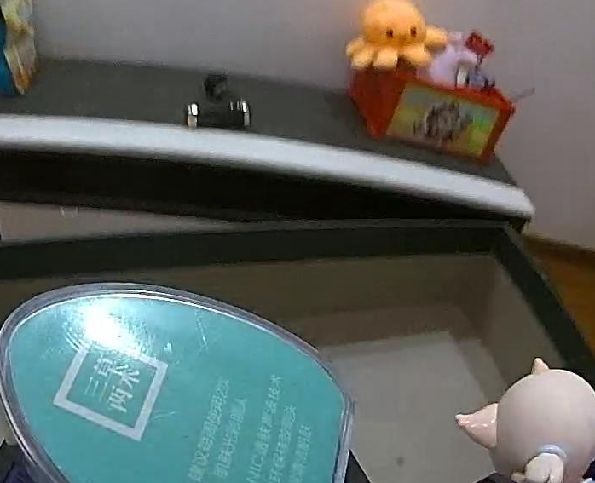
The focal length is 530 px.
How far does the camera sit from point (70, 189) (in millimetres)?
884

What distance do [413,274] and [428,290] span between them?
16 millimetres

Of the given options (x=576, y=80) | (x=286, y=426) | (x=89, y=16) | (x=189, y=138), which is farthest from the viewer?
(x=576, y=80)

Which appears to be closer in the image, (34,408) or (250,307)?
(34,408)

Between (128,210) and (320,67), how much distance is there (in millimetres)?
588

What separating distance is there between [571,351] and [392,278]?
0.09 metres

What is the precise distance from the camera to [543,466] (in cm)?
12.2

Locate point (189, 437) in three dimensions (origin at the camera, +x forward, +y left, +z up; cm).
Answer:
(8.1, 1.7, -3.2)

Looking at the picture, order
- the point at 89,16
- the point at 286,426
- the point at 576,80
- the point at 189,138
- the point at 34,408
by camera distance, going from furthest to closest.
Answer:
the point at 576,80
the point at 89,16
the point at 189,138
the point at 286,426
the point at 34,408

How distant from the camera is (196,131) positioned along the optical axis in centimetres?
93.1

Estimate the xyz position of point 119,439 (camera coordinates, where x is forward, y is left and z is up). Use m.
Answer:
(0.075, 0.027, -0.031)

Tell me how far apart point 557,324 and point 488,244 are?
0.06 m

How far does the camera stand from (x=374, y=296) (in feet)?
0.80

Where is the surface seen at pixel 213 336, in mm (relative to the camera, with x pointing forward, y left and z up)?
(96, 15, -18)

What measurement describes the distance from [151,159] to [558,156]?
1262 mm

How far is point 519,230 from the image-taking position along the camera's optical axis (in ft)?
3.75

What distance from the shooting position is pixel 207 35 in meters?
1.11

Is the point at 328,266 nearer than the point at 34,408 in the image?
No

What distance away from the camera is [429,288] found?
0.837ft

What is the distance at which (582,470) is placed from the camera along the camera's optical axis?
13.1 cm

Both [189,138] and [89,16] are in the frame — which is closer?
[189,138]

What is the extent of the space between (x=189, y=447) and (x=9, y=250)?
115mm

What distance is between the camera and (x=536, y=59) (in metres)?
1.27
